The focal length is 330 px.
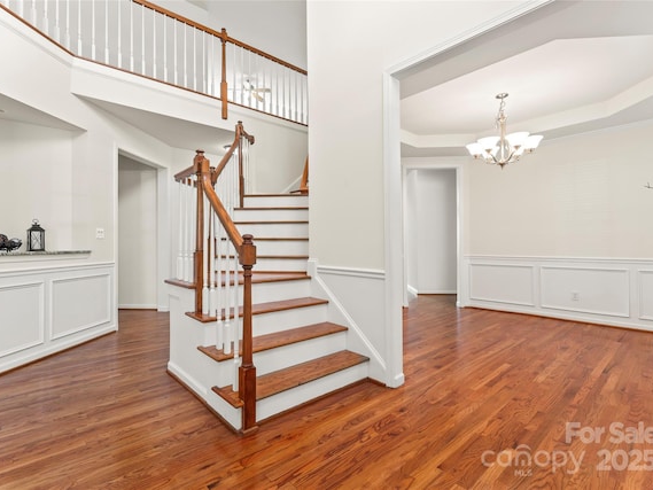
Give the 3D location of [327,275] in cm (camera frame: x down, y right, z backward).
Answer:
(27, 1, -287)

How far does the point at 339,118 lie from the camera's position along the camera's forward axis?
9.20ft

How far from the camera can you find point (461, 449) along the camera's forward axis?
170cm

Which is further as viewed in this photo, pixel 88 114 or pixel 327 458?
pixel 88 114

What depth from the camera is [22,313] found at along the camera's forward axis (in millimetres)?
2786

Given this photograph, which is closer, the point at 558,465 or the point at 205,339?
the point at 558,465

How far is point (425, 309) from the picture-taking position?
527 cm

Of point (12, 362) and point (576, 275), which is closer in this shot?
point (12, 362)

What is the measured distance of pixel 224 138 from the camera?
4738 mm

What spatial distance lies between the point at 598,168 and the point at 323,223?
3910 millimetres

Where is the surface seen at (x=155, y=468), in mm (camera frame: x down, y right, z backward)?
(1032, -790, -1502)

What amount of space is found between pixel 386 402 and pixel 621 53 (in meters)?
3.53

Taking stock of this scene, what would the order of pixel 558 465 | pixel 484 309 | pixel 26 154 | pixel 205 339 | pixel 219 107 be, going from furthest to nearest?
pixel 484 309
pixel 219 107
pixel 26 154
pixel 205 339
pixel 558 465

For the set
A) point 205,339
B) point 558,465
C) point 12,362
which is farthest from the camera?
point 12,362

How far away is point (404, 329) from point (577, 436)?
7.30 ft

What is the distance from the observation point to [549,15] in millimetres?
1750

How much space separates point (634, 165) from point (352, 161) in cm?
383

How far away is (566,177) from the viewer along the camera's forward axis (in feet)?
15.2

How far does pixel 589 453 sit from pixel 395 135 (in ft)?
7.02

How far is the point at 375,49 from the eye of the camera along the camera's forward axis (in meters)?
2.51

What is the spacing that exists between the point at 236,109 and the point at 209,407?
397 cm

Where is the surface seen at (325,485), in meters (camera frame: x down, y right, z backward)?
(1.04, -0.01, -1.42)

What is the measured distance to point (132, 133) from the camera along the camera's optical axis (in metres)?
4.18
